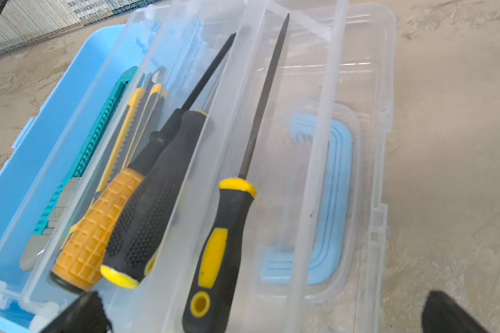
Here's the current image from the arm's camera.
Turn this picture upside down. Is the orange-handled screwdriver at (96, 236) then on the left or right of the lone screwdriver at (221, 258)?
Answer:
right
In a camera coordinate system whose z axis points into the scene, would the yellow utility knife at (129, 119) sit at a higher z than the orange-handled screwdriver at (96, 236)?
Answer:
yes
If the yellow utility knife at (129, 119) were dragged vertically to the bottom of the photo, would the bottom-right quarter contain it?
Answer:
no
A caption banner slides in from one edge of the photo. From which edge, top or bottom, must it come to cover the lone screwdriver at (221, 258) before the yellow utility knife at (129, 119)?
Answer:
bottom
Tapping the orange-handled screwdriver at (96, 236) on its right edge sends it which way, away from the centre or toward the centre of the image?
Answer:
away from the centre
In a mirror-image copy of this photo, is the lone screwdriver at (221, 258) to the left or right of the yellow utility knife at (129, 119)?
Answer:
left
